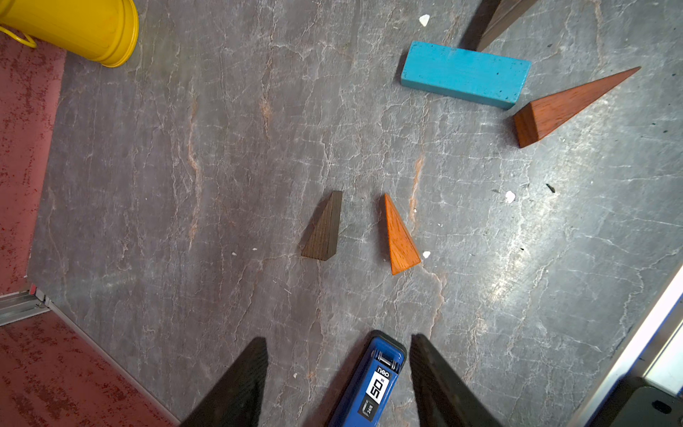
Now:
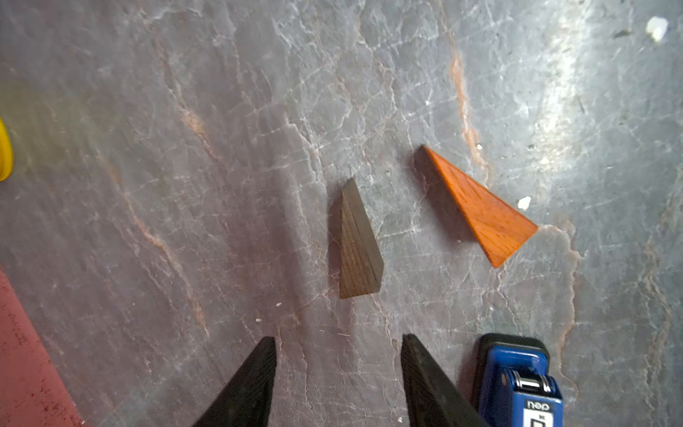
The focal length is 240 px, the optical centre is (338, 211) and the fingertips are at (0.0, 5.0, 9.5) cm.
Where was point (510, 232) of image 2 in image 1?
[406, 257]
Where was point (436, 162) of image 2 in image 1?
[385, 201]
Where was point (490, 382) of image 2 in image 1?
[364, 362]
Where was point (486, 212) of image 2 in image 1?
[399, 240]
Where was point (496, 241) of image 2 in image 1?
[398, 259]
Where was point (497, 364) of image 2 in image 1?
[374, 348]
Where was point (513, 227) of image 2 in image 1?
[409, 255]
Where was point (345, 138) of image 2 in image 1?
[348, 167]
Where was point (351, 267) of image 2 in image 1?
[316, 238]
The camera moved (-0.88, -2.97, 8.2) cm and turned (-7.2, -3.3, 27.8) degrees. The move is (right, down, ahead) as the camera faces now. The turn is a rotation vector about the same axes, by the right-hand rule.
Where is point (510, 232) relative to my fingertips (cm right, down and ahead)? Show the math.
In image 1: (406, 257)
Lens distortion: small
Without the rotation = (406, 257) rotated by (7.2, 3.3, -27.8) degrees = (427, 187)
Parallax in x = 427 - 510 = -83 px
Pixels from centre = 427 - 338 = 89 px
Depth = (focal length · move right - pixels from centre · move ahead) / parallax = (240 · (-0.88) - 89 · 8.2) / (-83) = (-211.2 - 729.8) / (-83) = -941 / (-83) = 11.3 cm
Right of the camera = (x - centre x) · depth / focal length = (510 - 338) · 11.3 / 240 = 8.1 cm
Down from the camera = (y - centre y) · depth / focal length = (232 - 211) · 11.3 / 240 = 1.0 cm
From the fingertips = (right, down, depth) - fingertips = (8.1, 1.0, 11.3) - (0.0, 5.0, 9.5) = (8.1, -4.0, 1.8) cm
If I closed now, would that point be between the fingertips? no
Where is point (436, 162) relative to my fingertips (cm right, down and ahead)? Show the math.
In image 1: (385, 201)
Lens distortion: small
Without the rotation = (385, 201) rotated by (7.2, 3.3, -27.8) degrees = (382, 146)
Parallax in x = 382 - 436 = -54 px
Pixels from centre = 382 - 338 = 44 px
Depth = (focal length · move right - pixels from centre · move ahead) / parallax = (240 · (-0.88) - 44 · 8.2) / (-54) = (-211.2 - 360.8) / (-54) = -572 / (-54) = 10.6 cm
Right of the camera = (x - centre x) · depth / focal length = (436 - 338) · 10.6 / 240 = 4.3 cm
Down from the camera = (y - centre y) · depth / focal length = (162 - 211) · 10.6 / 240 = -2.2 cm
From the fingertips = (right, down, depth) - fingertips = (4.3, -2.2, 10.6) - (0.0, 5.0, 9.5) = (4.3, -7.2, 1.1) cm
If I closed now, would that point be between the fingertips? no
